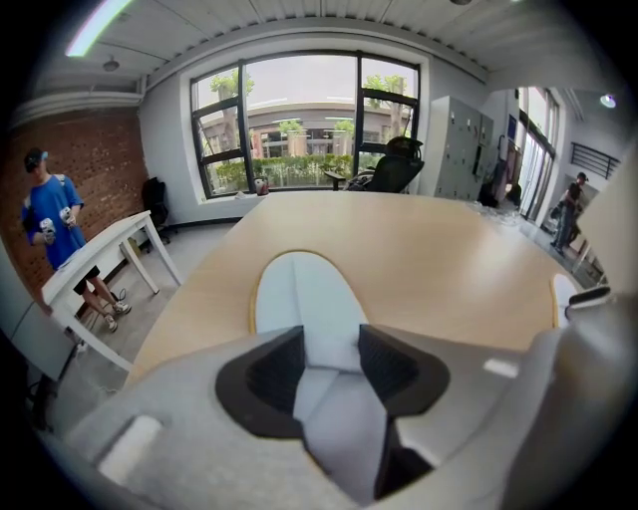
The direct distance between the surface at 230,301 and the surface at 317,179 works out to 2.473 m.
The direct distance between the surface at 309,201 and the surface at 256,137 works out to 2.292 m.
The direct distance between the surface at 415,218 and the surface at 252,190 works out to 2.431 m.
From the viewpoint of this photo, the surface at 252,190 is 2.141 m away.
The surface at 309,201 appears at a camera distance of 0.460 m.
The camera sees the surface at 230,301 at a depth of 0.149 m.
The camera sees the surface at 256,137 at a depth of 1.817 m.
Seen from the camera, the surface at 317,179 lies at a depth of 2.295 m.
